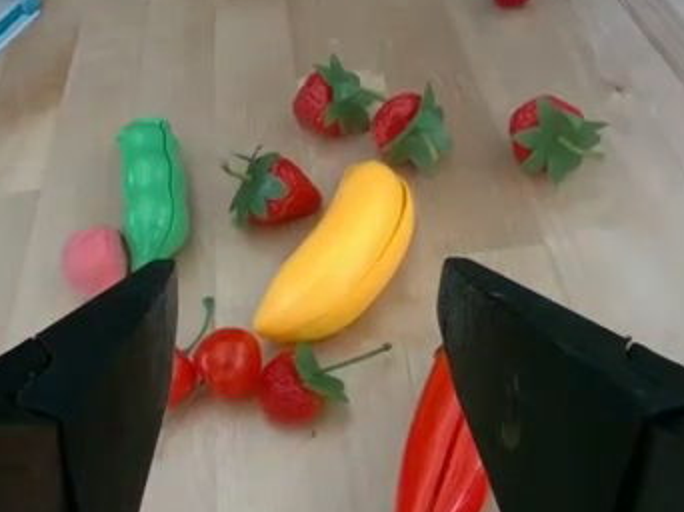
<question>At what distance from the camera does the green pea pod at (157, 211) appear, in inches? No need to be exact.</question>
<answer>11 in</answer>
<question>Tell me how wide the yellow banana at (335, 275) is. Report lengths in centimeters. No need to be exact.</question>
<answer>3 cm</answer>
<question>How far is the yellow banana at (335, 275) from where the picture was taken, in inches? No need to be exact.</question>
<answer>10 in</answer>
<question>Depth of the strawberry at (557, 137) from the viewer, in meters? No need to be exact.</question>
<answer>0.28 m</answer>
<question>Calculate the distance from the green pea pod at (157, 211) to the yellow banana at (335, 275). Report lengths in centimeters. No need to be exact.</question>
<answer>9 cm</answer>
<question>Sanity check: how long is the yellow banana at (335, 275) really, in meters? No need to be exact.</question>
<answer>0.08 m</answer>
